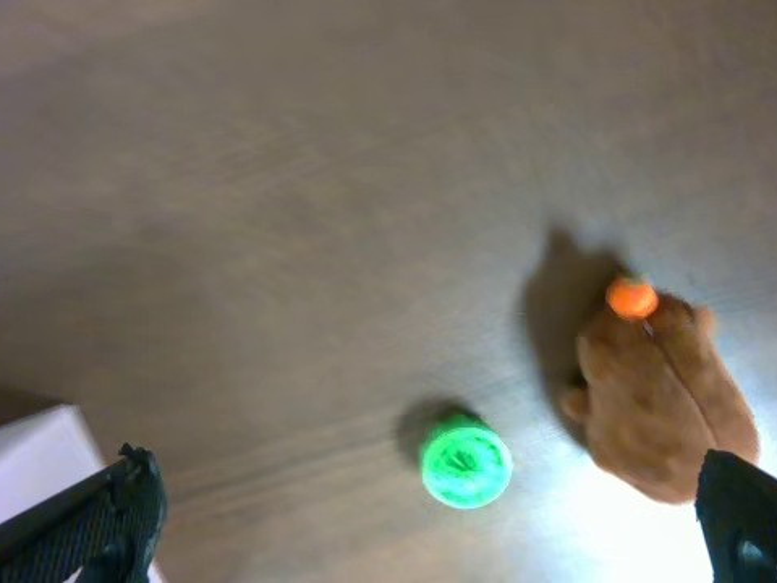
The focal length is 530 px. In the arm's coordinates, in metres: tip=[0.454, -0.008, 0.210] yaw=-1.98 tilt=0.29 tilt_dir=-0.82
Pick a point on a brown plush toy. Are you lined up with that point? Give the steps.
Brown plush toy: at (658, 410)
Going straight down, the gripper lands at: (374, 291)
Offset right in the picture ≈ 0.139 m
Offset up in the picture ≈ -0.052 m
Picture right, in the arm's axes = (cos(yaw), sin(yaw)) = (cos(-1.98), sin(-1.98)) = (-0.398, -0.917)
Picture up, in the arm's axes = (-sin(yaw), cos(yaw)) = (0.917, -0.398)
Move = offset right · picture right + offset up · picture up = 0.139 · (-0.398, -0.917) + (-0.052) · (0.917, -0.398) = (-0.103, -0.107) m
New position = tip + move = (0.454, -0.008) + (-0.103, -0.107) = (0.351, -0.115) m
Distance to move = √((-0.103)² + (-0.107)²) = 0.149 m
Lined up (within 0.02 m)? 0.149 ≥ 0.02, so no
